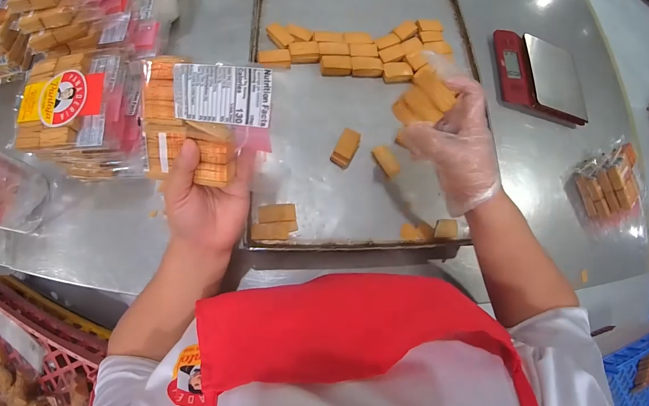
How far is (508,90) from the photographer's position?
48.7 centimetres

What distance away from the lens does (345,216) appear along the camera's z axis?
1.278 ft

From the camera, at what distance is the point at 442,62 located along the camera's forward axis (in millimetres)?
278

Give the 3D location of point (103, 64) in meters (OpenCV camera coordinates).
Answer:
(-0.235, -0.146, 0.298)

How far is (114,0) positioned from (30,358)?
1.042 metres

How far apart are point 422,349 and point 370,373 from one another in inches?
1.71

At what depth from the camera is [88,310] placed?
113.6cm

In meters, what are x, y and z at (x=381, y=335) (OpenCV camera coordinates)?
(0.043, 0.098, 0.244)

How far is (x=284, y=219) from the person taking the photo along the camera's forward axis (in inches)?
14.65

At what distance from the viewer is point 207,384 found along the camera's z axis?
0.698 feet

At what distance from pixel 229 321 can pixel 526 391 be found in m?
0.226

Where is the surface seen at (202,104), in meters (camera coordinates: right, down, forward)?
(-0.093, -0.075, 0.250)

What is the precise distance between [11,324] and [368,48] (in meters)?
1.152

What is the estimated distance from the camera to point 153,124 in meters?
0.261

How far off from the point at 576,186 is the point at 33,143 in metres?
0.770

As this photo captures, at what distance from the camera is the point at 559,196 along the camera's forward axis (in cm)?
49.0

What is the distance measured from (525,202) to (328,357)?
45.3cm

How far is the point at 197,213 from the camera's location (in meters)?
0.288
